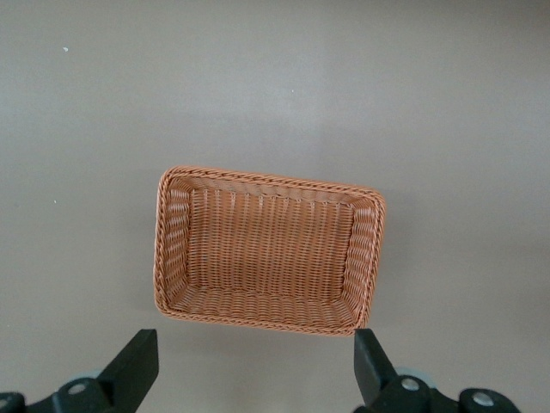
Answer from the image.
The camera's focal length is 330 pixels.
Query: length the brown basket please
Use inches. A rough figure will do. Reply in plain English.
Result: Lengthwise, the brown basket comes in at around 13 inches.
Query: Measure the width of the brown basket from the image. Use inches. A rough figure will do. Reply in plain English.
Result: The width across the brown basket works out to 10 inches.
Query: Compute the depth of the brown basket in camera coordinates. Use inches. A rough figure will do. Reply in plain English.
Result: The brown basket has a depth from the camera of 23 inches.
